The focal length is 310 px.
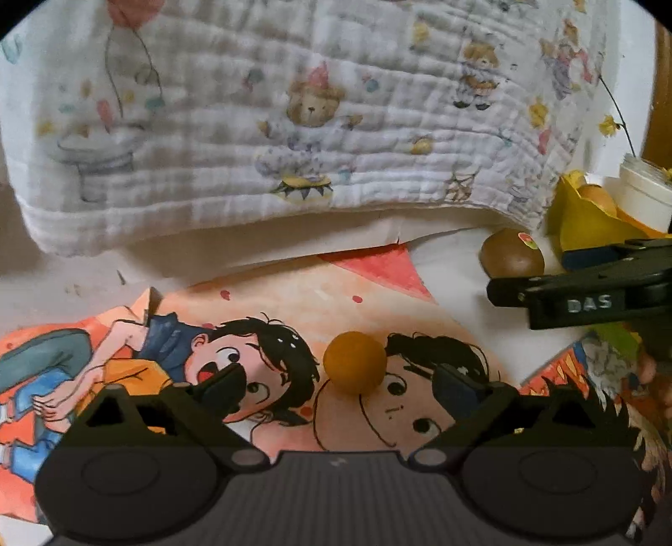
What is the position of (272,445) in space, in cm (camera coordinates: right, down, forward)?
(-3.3, 7.7, 13.9)

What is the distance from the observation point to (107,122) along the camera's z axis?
7.4cm

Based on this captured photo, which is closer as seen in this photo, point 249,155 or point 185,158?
point 185,158

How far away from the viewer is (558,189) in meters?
0.267

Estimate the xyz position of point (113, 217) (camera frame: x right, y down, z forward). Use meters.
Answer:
(-0.086, -0.028, 0.094)

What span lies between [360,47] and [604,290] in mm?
164

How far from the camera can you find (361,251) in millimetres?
244

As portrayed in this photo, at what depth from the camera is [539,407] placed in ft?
0.247

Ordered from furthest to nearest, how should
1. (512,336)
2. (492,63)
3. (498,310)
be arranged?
(498,310)
(512,336)
(492,63)

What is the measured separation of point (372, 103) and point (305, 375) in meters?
0.160

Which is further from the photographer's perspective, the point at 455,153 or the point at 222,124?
the point at 455,153

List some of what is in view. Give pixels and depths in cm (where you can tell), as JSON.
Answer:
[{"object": "kiwi", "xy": [512, 253], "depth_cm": 24.0}, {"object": "small round orange fruit", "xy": [355, 362], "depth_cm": 15.8}, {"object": "white quilted cloth", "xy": [293, 105], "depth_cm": 13.0}, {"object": "white jar", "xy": [645, 197]}, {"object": "cartoon picture mat", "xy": [269, 303], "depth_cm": 21.1}]

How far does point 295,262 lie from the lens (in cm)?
22.7

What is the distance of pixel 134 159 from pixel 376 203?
13.9 centimetres

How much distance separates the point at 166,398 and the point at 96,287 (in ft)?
0.478

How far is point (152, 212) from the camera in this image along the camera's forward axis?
0.106 metres

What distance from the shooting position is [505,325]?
0.729 ft

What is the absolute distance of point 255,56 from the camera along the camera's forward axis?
0.343 ft
